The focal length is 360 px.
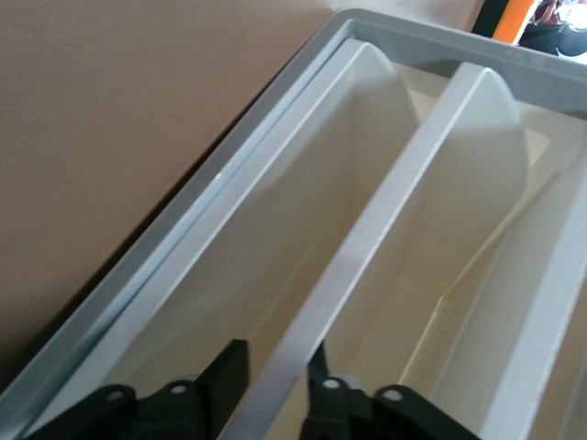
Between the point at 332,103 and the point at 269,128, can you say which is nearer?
the point at 269,128

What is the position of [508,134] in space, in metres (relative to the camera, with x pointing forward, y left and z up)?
(0.202, -0.122, 0.052)

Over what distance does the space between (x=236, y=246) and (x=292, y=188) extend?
4.9 centimetres

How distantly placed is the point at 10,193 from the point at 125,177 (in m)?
0.037

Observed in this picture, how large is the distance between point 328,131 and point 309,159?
0.022m

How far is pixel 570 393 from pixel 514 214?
0.114 metres

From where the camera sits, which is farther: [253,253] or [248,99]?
[253,253]

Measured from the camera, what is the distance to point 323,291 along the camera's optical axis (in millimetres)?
138

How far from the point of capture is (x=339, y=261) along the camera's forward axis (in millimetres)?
143

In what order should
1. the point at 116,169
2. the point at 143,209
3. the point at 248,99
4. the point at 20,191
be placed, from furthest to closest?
the point at 248,99
the point at 143,209
the point at 116,169
the point at 20,191

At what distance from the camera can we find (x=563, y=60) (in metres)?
0.169

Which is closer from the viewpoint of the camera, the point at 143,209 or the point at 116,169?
the point at 116,169

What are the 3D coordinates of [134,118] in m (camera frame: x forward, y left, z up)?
(0.124, 0.057, 0.037)

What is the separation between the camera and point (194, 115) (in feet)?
0.482

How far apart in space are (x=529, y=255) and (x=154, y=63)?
0.594ft

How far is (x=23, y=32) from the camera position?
0.087 metres

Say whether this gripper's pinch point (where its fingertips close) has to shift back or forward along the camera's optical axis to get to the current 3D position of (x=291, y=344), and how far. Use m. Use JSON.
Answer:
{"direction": "back", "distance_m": 0.035}

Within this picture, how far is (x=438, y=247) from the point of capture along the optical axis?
33.5 centimetres

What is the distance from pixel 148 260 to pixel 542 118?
20.9 centimetres

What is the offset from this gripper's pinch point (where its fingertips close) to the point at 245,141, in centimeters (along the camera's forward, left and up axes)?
(0.1, 1.3, 10.1)

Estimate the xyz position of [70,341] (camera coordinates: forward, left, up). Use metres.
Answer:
(0.133, 0.086, -0.044)

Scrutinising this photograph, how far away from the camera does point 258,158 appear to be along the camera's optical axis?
167 mm

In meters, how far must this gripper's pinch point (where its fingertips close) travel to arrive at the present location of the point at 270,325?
0.109

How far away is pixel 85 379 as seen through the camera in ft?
0.436

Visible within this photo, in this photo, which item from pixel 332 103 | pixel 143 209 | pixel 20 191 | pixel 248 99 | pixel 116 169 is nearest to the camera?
pixel 20 191

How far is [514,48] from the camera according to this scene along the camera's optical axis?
174 millimetres

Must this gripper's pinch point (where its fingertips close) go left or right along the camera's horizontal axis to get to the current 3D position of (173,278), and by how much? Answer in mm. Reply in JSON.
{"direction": "left", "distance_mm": 41}
